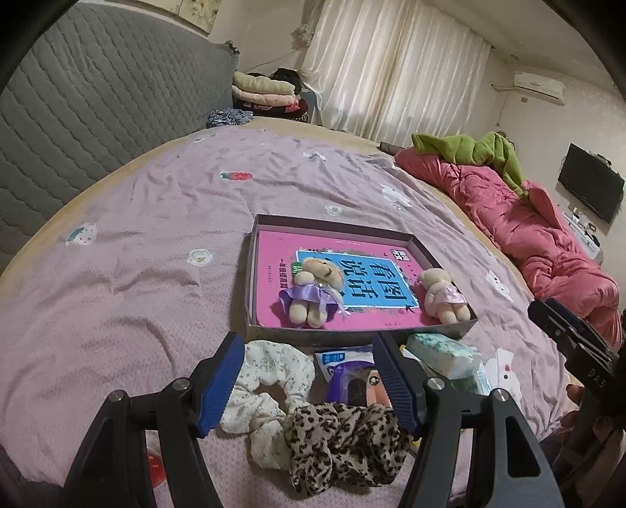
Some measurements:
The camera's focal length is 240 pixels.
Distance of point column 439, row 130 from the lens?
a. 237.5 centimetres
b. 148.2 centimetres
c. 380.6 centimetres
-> a
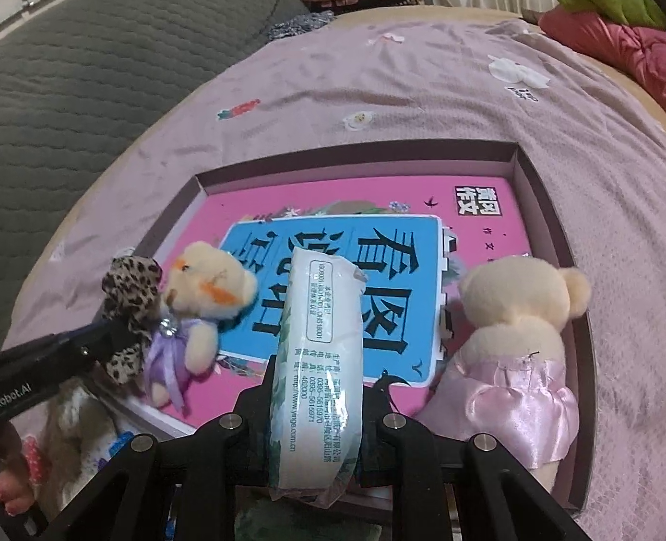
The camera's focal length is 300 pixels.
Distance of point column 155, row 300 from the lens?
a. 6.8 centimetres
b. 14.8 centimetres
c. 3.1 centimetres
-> b
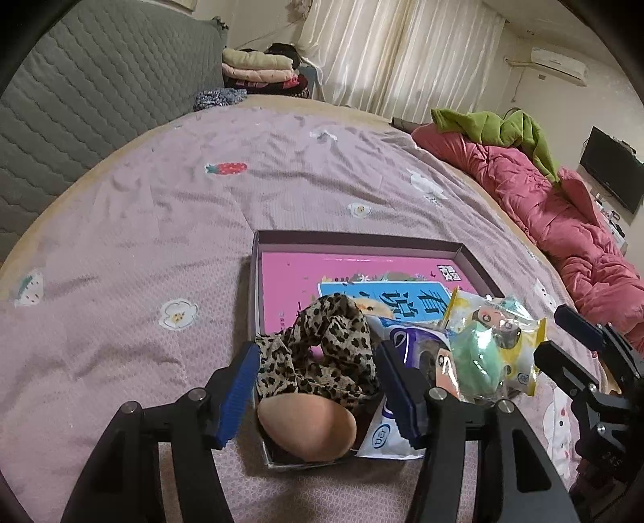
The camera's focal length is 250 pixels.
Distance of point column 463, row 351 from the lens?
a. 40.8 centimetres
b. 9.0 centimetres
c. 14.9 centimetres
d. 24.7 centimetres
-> c
